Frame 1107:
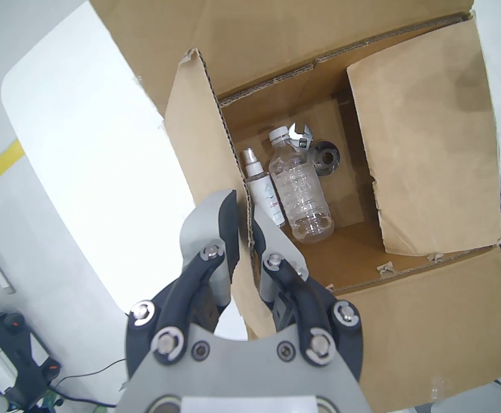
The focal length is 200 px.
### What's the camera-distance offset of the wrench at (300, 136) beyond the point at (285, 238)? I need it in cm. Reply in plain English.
19.1 centimetres.

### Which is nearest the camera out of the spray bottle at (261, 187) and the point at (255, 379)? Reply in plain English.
The point at (255, 379), I think.

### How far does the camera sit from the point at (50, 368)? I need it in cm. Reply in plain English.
About 119.2 centimetres from the camera.

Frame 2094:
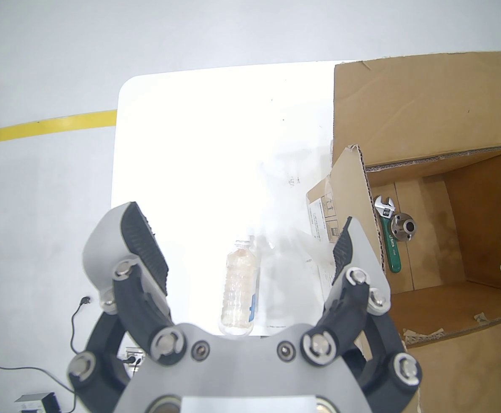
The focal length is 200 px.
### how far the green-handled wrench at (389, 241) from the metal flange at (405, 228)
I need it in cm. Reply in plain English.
Approximately 3.9 centimetres.

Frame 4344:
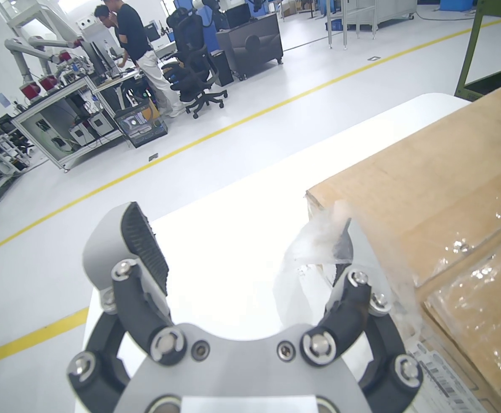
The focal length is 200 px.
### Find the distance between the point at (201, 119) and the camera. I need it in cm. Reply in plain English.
Close to 258.3 centimetres.

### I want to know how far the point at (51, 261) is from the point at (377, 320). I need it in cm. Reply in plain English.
I get 218.2 centimetres.

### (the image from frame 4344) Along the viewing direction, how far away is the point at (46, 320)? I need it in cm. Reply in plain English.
That's 110.9 centimetres.

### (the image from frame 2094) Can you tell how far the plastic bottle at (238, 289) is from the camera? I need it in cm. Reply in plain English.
Somewhere near 37.9 centimetres.

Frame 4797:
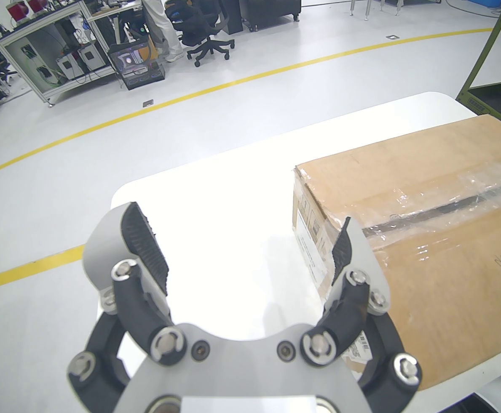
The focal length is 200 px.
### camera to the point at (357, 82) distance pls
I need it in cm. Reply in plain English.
178.2 centimetres from the camera.

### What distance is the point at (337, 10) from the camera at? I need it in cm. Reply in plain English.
Somewhere near 302.1 centimetres.

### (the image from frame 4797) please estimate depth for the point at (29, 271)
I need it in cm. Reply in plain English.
The camera is 110.5 centimetres from the point at (29, 271).

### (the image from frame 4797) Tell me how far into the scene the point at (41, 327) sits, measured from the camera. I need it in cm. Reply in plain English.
The depth is 91.7 centimetres.

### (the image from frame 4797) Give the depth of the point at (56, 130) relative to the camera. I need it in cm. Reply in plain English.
Its depth is about 202.2 centimetres.

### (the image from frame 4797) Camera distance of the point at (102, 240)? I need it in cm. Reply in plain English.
8.1 centimetres from the camera.

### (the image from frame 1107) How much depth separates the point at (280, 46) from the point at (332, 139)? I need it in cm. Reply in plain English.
The point at (332, 139) is farther by 15.1 centimetres.

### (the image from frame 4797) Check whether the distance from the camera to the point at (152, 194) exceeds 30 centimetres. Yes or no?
yes

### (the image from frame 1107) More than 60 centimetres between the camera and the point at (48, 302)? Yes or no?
yes

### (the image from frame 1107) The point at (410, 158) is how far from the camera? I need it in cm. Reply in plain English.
Looks like 20.1 centimetres.

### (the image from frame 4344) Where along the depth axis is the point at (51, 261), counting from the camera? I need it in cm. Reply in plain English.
The camera is 146.6 centimetres from the point at (51, 261).

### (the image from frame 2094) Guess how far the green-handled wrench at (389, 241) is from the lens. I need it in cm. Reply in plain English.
I'd say 40.6 centimetres.

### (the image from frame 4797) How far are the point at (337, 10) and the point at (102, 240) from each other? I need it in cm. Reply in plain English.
Roughly 450.3 centimetres.

